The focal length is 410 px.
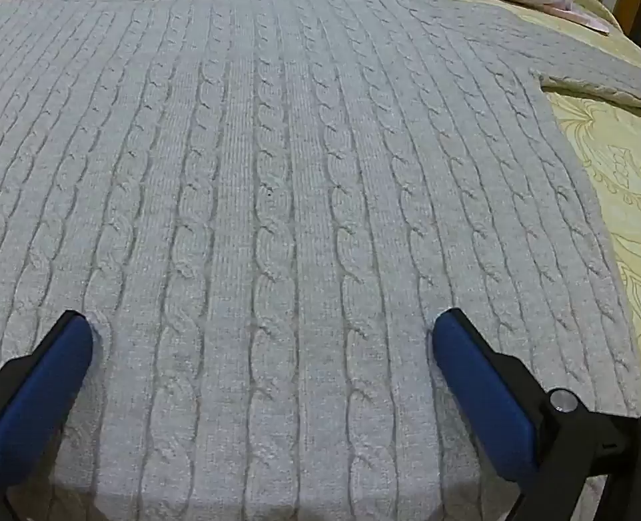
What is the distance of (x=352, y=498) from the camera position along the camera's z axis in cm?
9.0

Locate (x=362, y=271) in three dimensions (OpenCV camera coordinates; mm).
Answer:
(13, 4, 127)

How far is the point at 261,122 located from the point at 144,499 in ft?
0.48

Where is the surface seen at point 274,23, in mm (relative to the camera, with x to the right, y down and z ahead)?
(-26, -150, 227)

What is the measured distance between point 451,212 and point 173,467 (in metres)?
0.12

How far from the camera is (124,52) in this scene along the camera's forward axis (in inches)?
7.70

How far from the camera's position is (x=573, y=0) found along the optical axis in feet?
1.33

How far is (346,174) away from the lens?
15.1 centimetres

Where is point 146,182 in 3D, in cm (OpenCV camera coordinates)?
(-6.3, -2.8, 13.8)

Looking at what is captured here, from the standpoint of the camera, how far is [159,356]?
104mm

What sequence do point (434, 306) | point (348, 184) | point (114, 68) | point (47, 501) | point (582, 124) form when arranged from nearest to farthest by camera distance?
point (47, 501), point (434, 306), point (348, 184), point (114, 68), point (582, 124)

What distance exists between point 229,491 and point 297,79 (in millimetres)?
178

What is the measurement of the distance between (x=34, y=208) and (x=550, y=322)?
0.617 feet

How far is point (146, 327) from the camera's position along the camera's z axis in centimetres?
10.8

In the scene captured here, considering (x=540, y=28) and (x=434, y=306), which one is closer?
(x=434, y=306)

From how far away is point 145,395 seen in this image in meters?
0.10

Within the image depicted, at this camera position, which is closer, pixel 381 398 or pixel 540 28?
pixel 381 398

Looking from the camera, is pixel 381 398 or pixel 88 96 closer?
pixel 381 398

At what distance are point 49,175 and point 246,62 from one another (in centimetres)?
11.6

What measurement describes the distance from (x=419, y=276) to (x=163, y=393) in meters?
0.08

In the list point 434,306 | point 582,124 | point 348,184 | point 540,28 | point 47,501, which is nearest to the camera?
point 47,501

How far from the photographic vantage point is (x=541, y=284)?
0.427ft

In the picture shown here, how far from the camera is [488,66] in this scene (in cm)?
21.7
